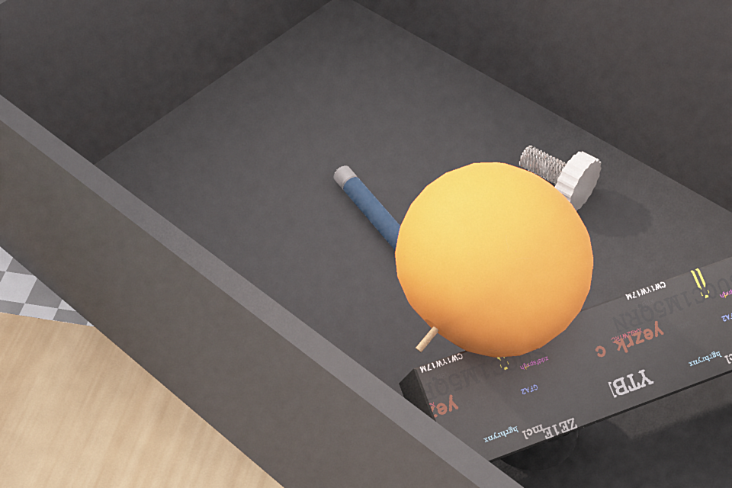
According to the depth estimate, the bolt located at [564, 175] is 57.1 cm from the camera.
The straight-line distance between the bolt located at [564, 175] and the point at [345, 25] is 18.3 cm.
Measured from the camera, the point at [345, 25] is 68.8 cm away.
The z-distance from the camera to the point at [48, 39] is 55.4 cm.
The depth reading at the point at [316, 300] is 55.9 cm.
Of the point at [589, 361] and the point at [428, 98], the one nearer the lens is the point at [589, 361].
